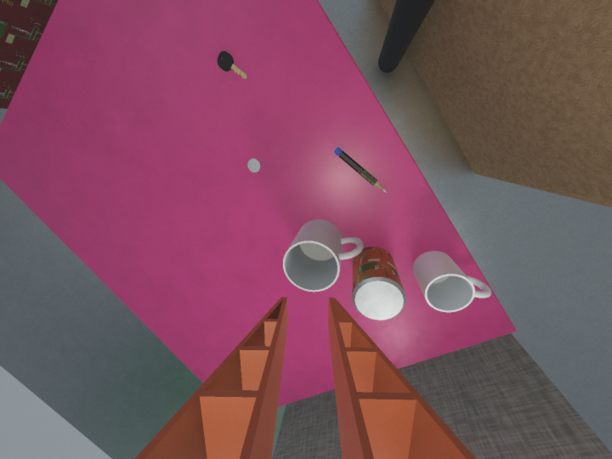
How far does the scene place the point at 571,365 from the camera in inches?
52.71

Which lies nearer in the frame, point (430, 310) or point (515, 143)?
point (430, 310)

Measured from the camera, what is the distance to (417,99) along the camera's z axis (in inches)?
40.72

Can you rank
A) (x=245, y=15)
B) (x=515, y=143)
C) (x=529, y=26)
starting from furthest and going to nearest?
(x=515, y=143), (x=529, y=26), (x=245, y=15)

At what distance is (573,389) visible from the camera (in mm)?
1390

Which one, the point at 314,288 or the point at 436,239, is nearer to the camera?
the point at 314,288

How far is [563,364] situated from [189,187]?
2148 millimetres

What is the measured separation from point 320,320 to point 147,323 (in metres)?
0.470

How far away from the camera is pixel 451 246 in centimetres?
38.6

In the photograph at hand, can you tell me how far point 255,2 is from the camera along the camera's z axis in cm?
32.1

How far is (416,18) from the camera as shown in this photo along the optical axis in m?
0.580

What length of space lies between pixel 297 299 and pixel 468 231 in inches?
44.22

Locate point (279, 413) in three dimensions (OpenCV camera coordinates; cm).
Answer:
(-23.6, 162.4, 201.6)

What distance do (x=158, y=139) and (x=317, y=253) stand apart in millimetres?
362

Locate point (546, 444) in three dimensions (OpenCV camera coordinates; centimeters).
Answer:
(42.7, 38.2, 40.5)

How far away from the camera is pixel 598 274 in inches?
44.96

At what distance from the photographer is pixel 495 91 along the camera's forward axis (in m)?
0.633
